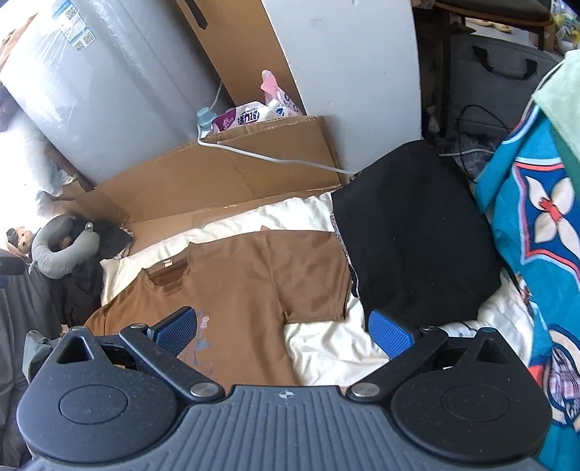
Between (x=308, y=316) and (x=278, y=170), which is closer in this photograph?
(x=308, y=316)

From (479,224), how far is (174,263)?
0.714 metres

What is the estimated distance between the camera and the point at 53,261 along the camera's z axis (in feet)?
2.104

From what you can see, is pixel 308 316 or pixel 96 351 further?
pixel 308 316

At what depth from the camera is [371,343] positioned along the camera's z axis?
0.441 m

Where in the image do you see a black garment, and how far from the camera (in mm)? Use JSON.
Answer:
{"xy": [412, 232], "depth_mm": 432}

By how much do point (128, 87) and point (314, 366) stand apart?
29.09 inches

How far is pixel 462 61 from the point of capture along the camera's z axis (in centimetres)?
48.6

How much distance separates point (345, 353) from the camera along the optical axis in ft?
1.470

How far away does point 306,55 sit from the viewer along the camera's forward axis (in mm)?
408

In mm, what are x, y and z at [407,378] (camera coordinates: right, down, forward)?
(31, 37, 60)

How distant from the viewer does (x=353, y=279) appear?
0.467 m

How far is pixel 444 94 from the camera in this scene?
567 millimetres

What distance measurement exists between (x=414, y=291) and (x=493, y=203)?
24.2 centimetres

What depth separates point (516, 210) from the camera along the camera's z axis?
0.326m

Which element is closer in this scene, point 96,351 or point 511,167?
point 96,351

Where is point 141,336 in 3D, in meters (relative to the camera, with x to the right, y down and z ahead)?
(-0.050, 0.033, 0.078)

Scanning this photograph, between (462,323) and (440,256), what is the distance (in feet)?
0.434
